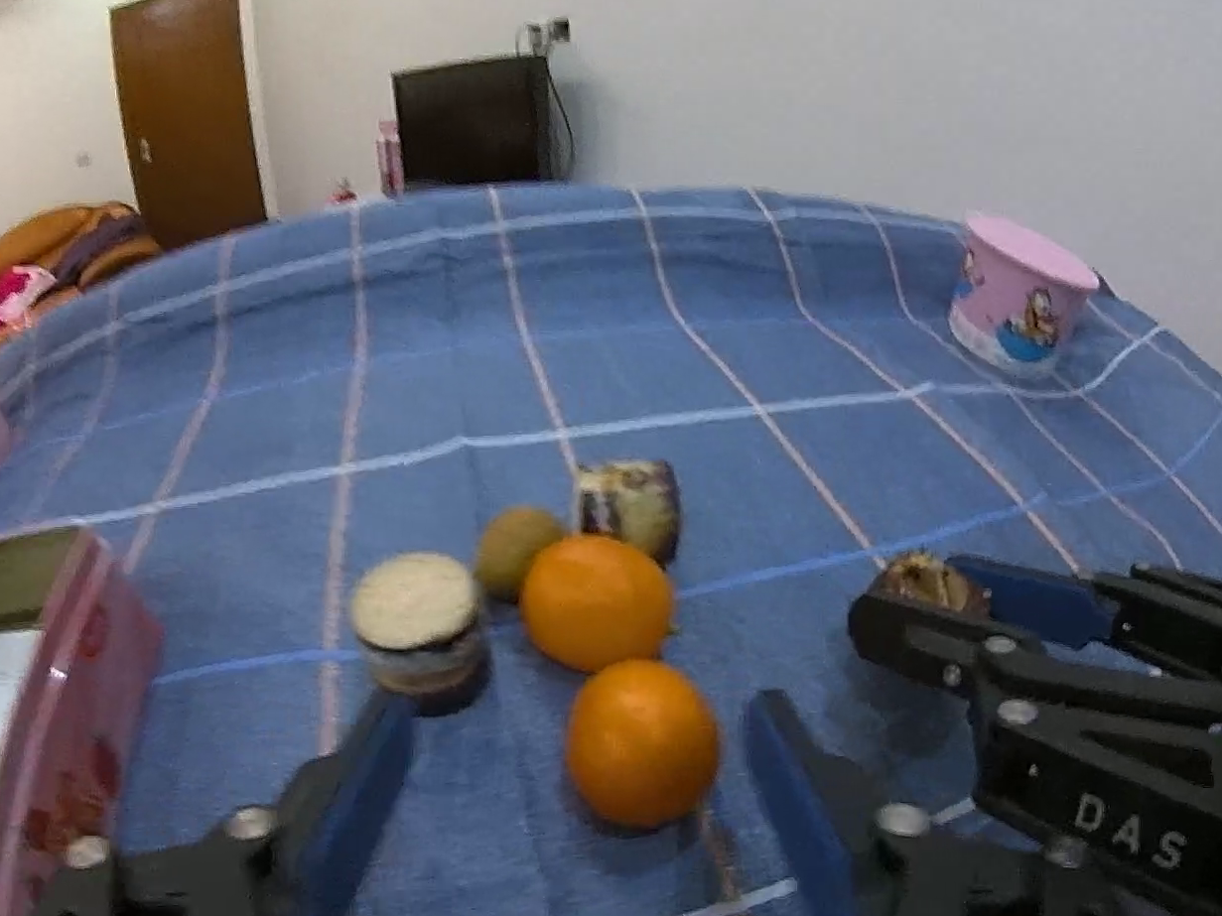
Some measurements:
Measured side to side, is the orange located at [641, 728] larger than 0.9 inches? yes
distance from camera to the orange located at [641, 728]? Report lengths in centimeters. It's about 12.1 centimeters away.
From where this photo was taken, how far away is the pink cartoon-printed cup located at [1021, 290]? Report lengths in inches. Maybe 10.7 inches.
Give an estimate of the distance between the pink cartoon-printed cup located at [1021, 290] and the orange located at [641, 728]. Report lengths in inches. Roughly 14.0 inches in a straight line.
